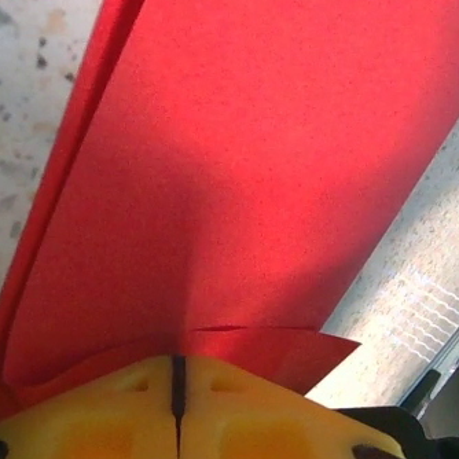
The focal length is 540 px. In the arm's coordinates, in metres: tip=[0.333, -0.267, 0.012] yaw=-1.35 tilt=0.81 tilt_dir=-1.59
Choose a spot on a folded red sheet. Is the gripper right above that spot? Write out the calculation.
Folded red sheet: pixel (281, 106)
Going straight down, the gripper lands at: (163, 371)
Offset right in the picture ≈ 0.023 m
Offset up in the picture ≈ 0.045 m
Picture right, in the arm's axes = (cos(yaw), sin(yaw)) = (cos(-1.35), sin(-1.35)) = (0.219, -0.976)
Picture up, in the arm's axes = (-sin(yaw), cos(yaw)) = (0.976, 0.219)
Move = offset right · picture right + offset up · picture up = 0.023 · (0.219, -0.976) + 0.045 · (0.976, 0.219) = (0.049, -0.013) m
New position = tip + move = (0.333, -0.267) + (0.049, -0.013) = (0.382, -0.280) m
Distance to move = √(0.049² + (-0.013)²) = 0.051 m
Lined up (within 0.02 m)? 0.051 ≥ 0.02, so no
